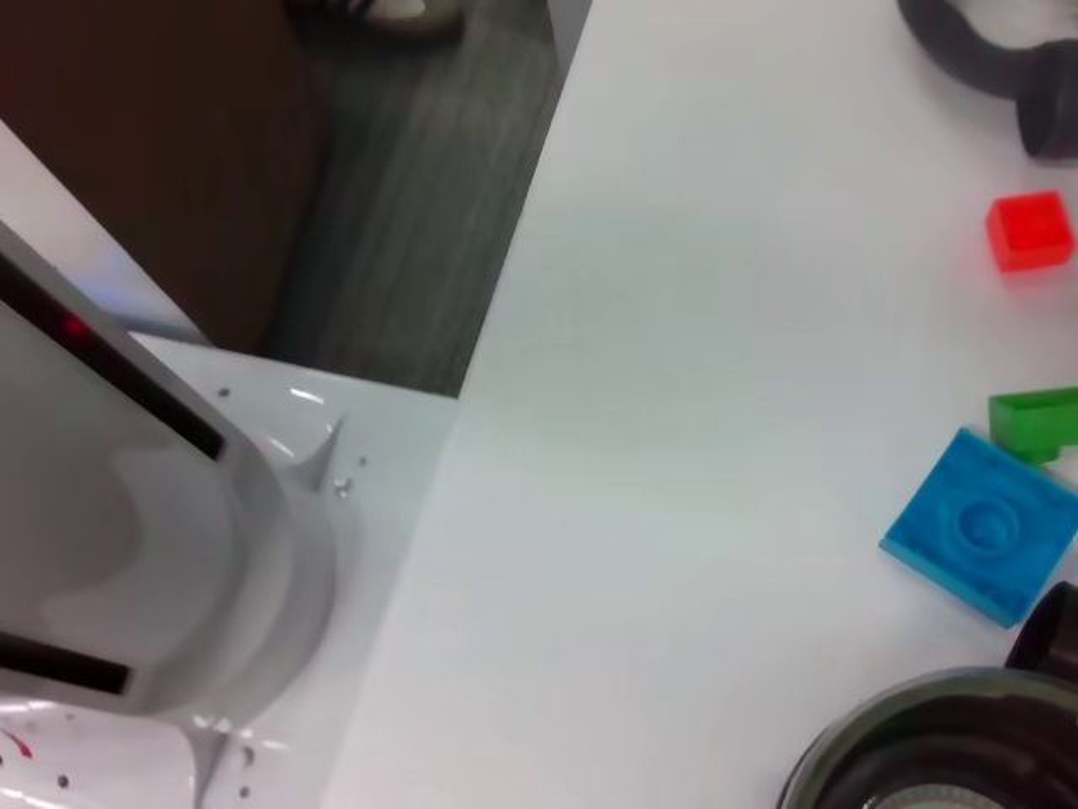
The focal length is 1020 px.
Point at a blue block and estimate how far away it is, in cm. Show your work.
Position in the image: (986, 526)
Edge pixels: (947, 588), (1025, 466)
Size in the image = √((1025 - 947)² + (588 - 466)²) = 145 px
Physical size ≈ 3.2 cm
Distance = focal length · physical size / size in the image = 1020 · 3.2 / 145 = 22.5 cm
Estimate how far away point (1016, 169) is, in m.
0.267
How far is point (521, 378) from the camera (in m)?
0.263
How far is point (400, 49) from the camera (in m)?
1.250
